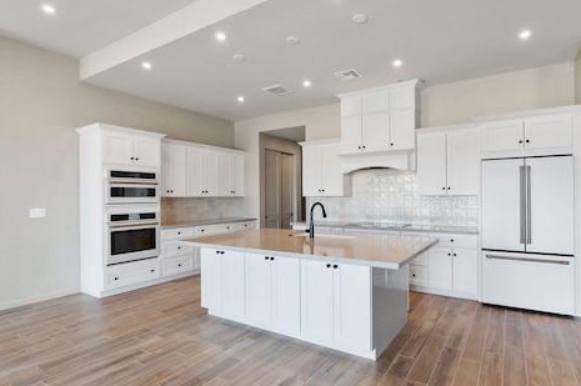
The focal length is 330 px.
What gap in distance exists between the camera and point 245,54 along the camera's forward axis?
3793 mm

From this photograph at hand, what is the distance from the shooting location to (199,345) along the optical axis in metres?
2.96

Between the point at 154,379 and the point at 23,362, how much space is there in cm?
118

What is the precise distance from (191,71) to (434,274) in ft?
13.4

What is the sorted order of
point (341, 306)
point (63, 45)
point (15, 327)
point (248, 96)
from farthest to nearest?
point (248, 96), point (63, 45), point (15, 327), point (341, 306)

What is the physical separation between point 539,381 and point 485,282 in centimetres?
170

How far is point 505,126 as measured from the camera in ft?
12.0

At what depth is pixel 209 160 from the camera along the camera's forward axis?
240 inches

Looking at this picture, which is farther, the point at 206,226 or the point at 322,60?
the point at 206,226

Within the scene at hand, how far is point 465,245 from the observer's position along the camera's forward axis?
3957mm

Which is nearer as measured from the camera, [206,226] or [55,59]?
[55,59]

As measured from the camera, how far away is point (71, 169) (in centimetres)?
468

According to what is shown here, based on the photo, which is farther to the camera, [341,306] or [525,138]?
[525,138]

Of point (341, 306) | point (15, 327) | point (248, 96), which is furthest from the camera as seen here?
point (248, 96)

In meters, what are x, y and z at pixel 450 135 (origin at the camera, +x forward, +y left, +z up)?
(4.26, -2.14, 0.77)

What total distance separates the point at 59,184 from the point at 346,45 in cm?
401

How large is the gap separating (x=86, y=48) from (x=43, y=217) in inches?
86.3

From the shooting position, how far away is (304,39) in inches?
133

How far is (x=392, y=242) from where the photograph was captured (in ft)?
9.86

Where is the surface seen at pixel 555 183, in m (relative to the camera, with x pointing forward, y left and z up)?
(3.36, -2.86, 0.11)

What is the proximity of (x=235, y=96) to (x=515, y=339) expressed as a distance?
4804 mm

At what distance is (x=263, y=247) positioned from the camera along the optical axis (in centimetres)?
294

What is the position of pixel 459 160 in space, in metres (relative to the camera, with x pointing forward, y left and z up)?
(4.21, -2.23, 0.43)
